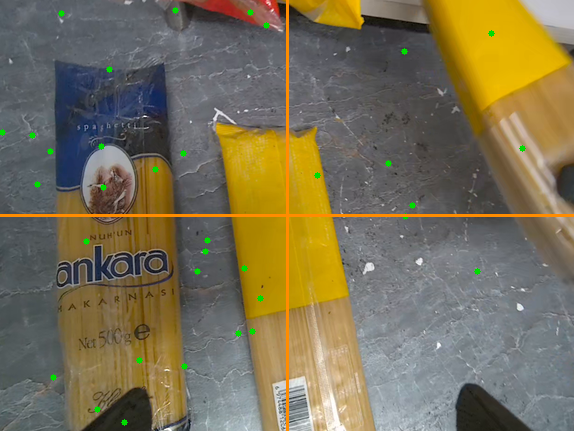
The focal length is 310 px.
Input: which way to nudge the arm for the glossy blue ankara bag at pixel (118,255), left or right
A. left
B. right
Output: A.
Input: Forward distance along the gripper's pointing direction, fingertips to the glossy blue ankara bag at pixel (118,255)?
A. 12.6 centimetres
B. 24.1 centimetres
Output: A.
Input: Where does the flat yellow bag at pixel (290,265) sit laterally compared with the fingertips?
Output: left: 0.9 centimetres
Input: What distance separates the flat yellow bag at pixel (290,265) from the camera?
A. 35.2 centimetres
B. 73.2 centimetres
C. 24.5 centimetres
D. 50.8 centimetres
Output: C.
